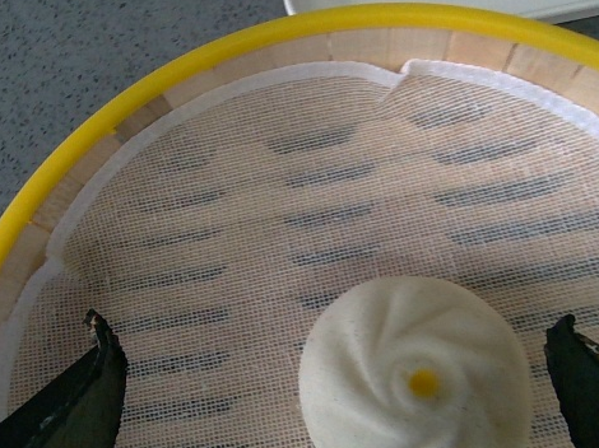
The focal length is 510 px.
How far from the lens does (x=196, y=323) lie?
0.504 ft

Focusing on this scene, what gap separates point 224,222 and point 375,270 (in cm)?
5.0

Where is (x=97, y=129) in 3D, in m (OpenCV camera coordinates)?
(-0.058, -0.027, 0.144)

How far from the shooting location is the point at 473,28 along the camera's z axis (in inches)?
5.59

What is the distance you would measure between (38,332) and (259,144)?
88mm

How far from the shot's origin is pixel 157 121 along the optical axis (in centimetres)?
15.3

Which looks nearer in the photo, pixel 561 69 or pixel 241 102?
pixel 561 69

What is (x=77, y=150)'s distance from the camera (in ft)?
0.47

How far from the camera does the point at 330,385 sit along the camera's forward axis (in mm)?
117

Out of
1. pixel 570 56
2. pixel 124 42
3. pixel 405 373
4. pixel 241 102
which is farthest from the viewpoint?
pixel 124 42

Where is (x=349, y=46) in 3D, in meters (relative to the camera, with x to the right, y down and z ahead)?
(0.015, -0.052, 0.151)

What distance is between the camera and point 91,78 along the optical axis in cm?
23.0

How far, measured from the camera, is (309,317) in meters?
0.15

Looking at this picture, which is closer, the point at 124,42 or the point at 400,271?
the point at 400,271

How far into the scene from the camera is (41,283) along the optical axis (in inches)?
5.69

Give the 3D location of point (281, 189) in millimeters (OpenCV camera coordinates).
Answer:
(-6, -11, 165)

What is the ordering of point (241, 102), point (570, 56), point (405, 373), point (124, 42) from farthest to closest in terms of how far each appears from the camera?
point (124, 42) → point (241, 102) → point (570, 56) → point (405, 373)

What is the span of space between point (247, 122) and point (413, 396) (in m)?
0.10

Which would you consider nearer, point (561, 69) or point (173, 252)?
point (561, 69)

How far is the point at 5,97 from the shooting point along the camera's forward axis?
0.766ft

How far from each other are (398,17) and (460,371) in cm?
9.6

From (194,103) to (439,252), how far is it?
0.284 ft

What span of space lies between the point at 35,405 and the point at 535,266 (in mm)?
133
